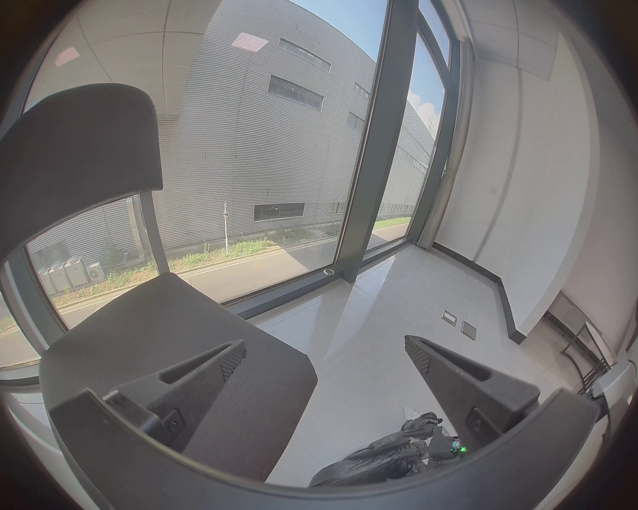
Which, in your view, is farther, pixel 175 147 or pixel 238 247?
pixel 238 247

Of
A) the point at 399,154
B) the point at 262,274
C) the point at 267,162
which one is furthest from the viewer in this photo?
the point at 399,154

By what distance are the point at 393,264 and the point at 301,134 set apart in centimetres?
129.4

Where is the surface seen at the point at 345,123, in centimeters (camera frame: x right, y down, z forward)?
(12.2, -62.0, 67.6)

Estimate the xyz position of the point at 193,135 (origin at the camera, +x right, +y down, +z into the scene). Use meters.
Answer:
(-0.348, -0.334, 0.346)

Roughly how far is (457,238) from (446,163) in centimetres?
97.6

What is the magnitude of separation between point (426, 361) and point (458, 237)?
8.407 ft

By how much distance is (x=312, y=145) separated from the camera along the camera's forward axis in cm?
63.3

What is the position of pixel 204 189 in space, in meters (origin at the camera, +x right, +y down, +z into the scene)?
(-0.352, -0.203, 0.446)

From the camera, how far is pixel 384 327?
2.723ft

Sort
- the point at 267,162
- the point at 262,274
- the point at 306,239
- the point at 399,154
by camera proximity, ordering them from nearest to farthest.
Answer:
the point at 267,162, the point at 262,274, the point at 306,239, the point at 399,154

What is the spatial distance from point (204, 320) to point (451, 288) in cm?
173.8

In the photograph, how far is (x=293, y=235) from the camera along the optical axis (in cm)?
80.7

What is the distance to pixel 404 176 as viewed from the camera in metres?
1.321

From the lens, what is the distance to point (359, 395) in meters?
0.515

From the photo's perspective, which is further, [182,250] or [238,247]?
[238,247]

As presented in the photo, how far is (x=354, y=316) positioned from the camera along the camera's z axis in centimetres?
86.9

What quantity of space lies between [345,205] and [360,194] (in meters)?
0.110

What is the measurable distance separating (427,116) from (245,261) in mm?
1945

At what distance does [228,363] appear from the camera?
0.074m

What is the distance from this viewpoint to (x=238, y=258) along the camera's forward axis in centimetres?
65.4

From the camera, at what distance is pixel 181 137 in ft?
1.068

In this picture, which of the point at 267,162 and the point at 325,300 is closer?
the point at 267,162
